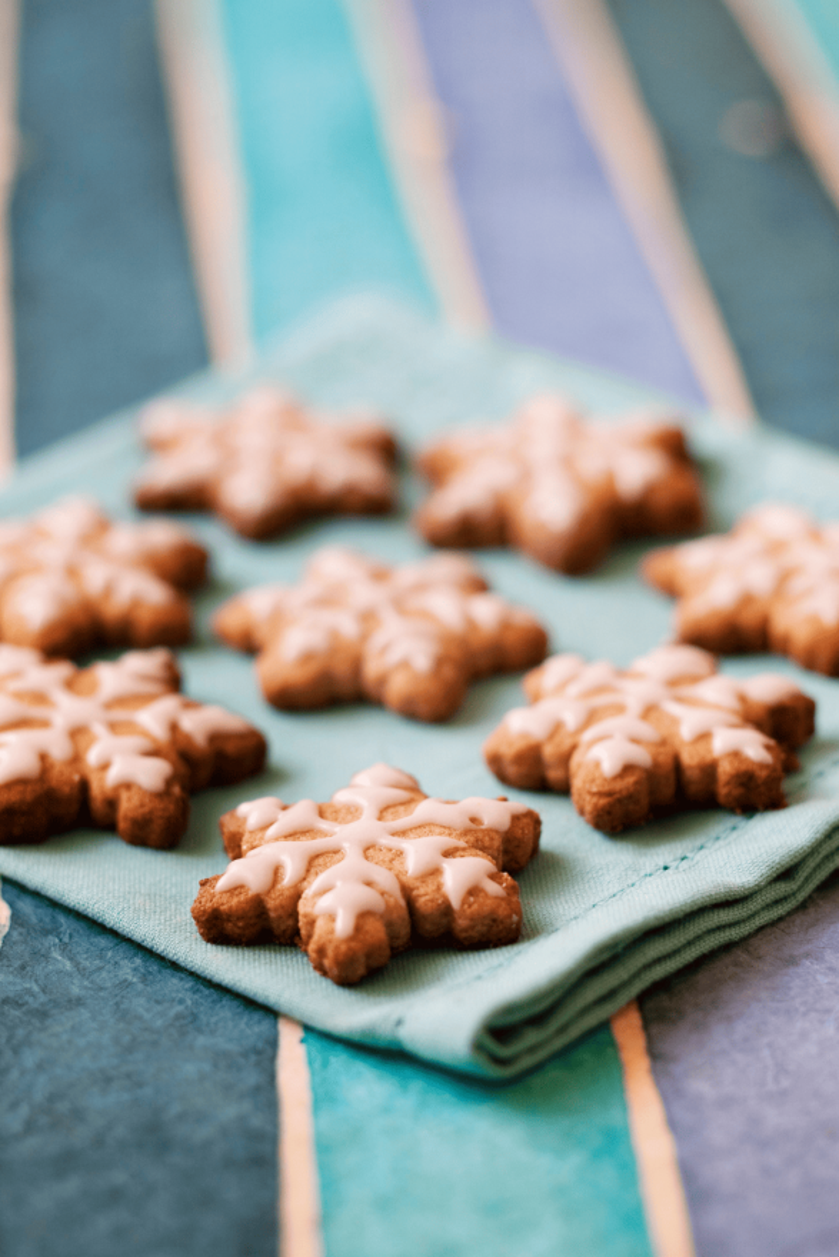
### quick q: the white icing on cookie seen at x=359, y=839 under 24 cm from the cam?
no

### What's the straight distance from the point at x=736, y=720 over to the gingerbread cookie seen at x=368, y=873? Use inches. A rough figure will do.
Around 3 in.

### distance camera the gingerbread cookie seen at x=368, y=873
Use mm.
Its depth is about 358 mm.

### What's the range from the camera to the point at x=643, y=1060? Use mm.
It's about 343 mm away.

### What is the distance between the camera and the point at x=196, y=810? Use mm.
About 404 mm.

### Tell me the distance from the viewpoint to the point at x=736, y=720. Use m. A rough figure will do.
I'd say 0.40 m.

